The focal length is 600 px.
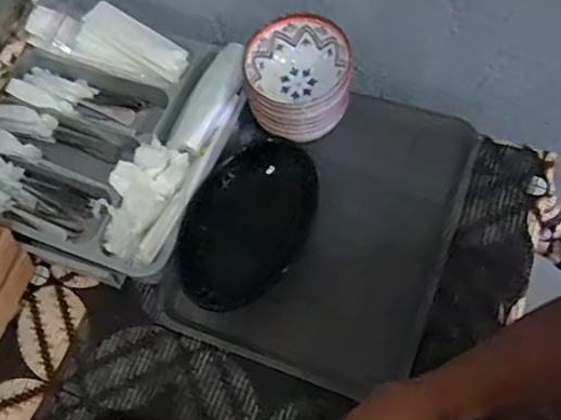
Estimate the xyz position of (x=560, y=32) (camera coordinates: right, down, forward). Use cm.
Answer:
(30.9, -19.6, 68.9)

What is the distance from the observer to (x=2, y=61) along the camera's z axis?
780 millimetres

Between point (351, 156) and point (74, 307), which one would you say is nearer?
point (74, 307)

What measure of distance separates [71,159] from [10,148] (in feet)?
0.250

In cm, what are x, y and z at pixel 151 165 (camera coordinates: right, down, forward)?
(-14.5, -5.0, 67.4)

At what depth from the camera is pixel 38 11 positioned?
785 millimetres

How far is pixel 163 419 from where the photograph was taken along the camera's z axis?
0.622m

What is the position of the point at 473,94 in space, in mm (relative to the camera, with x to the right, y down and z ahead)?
(257, -154, 822)

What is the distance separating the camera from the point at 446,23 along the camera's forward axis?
2.389 feet

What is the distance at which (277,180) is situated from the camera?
72.1cm

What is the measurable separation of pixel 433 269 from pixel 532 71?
0.275m

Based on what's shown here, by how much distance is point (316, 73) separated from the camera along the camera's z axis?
28.18 inches

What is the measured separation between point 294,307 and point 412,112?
0.287 metres

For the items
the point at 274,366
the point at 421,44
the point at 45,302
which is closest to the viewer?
the point at 274,366

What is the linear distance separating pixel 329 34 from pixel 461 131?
0.204m

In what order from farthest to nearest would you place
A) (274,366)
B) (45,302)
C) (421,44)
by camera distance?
(421,44), (45,302), (274,366)

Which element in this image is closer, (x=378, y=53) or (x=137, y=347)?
(x=137, y=347)

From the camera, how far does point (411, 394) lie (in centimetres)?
42.1

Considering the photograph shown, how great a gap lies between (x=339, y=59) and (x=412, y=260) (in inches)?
9.61

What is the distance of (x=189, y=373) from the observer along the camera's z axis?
65.0 cm

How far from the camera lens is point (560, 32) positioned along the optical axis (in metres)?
0.689

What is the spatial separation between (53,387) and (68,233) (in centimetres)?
18.0
